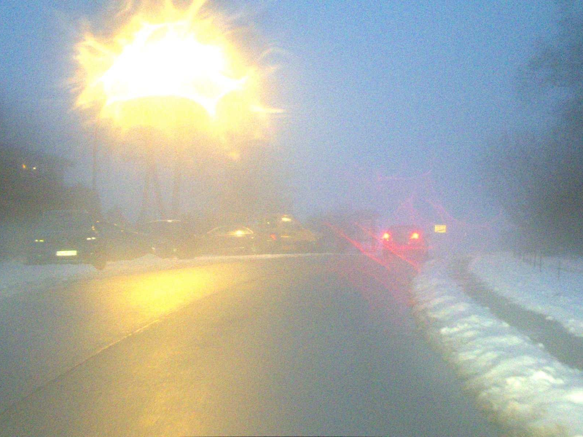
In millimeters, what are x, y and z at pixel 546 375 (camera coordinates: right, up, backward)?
(1967, -1203, -9650)

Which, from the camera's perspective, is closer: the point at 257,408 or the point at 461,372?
the point at 257,408

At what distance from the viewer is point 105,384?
414 inches

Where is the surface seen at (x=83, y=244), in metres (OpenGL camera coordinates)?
(-5.29, -0.67, -31.61)

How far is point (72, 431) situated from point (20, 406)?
1.24m

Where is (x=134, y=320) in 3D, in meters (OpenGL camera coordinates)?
(-2.10, -1.35, -16.66)

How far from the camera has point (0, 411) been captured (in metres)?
8.95

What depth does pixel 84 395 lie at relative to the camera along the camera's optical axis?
988 cm

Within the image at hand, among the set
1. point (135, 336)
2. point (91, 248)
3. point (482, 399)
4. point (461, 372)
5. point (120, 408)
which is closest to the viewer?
point (120, 408)

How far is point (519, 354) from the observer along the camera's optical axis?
11.5m

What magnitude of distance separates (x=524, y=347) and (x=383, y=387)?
219 centimetres

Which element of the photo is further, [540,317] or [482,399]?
[540,317]

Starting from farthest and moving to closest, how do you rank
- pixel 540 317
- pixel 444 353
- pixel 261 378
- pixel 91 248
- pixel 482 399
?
pixel 91 248 > pixel 540 317 > pixel 444 353 > pixel 261 378 > pixel 482 399

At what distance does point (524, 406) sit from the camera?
28.8ft

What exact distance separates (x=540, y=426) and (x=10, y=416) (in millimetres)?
3645

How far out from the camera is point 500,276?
25503 millimetres

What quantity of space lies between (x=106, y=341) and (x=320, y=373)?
351cm

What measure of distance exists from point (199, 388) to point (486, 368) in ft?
8.72

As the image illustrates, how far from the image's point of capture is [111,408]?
30.6 feet

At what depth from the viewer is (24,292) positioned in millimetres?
21161

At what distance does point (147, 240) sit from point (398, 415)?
98.2 ft

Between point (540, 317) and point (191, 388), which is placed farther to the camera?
point (540, 317)

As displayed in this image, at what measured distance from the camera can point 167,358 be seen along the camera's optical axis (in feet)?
40.6
